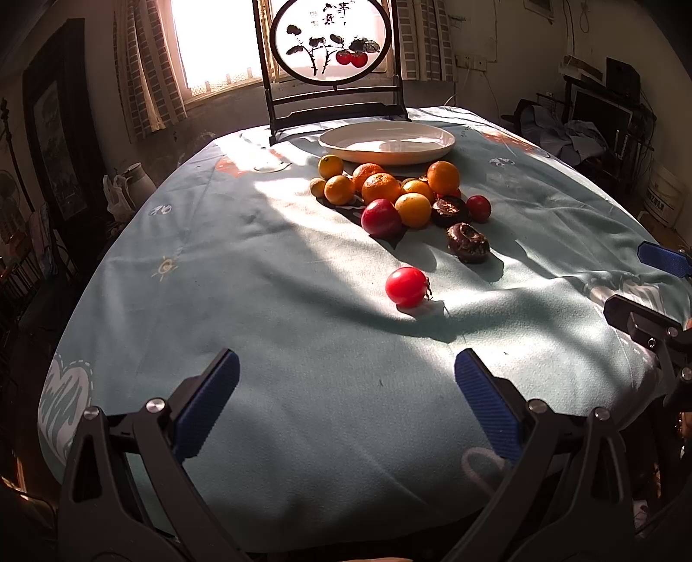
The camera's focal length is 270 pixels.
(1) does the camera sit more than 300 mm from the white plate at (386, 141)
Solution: yes
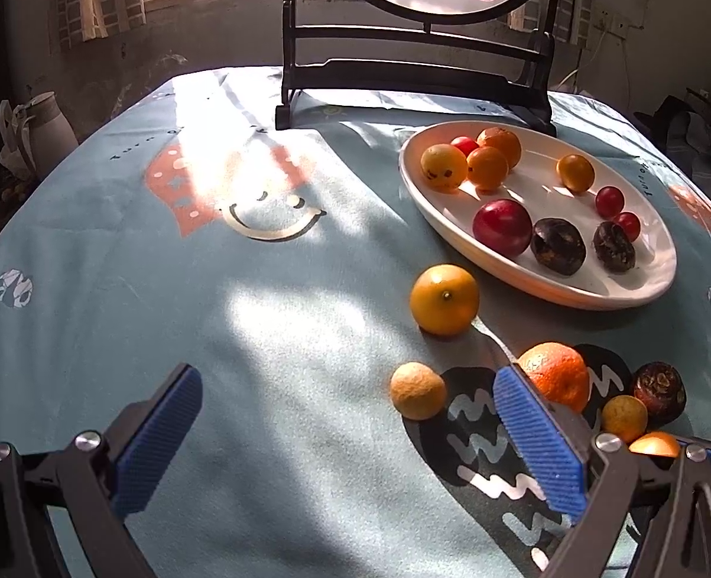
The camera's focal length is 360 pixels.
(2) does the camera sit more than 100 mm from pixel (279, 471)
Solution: yes
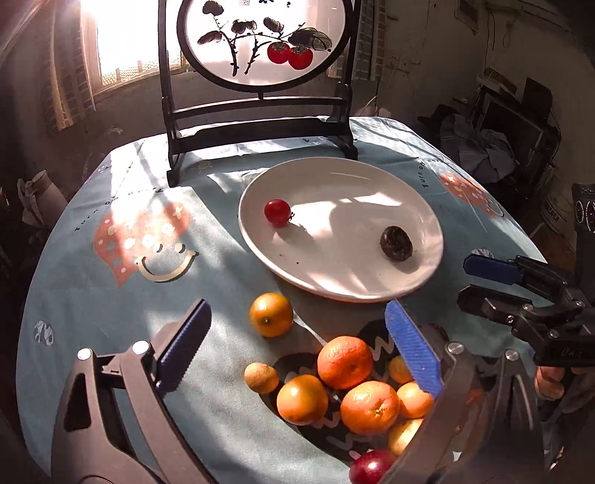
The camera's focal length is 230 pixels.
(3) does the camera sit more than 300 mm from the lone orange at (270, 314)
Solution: no
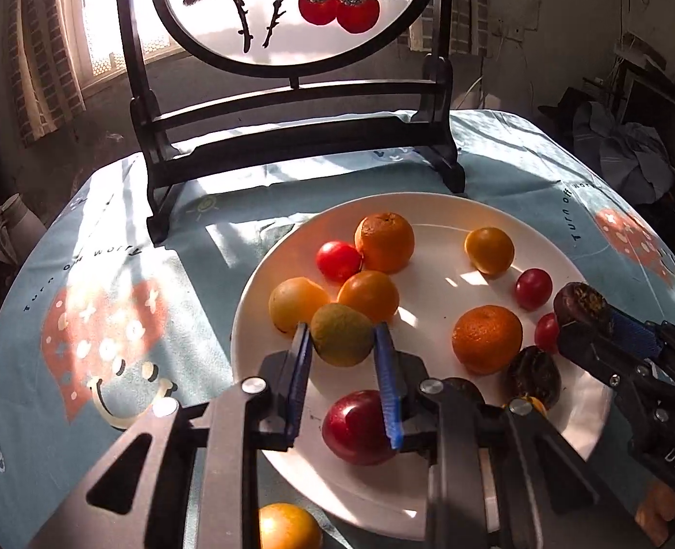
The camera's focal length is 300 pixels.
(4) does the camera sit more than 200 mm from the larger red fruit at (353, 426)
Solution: no
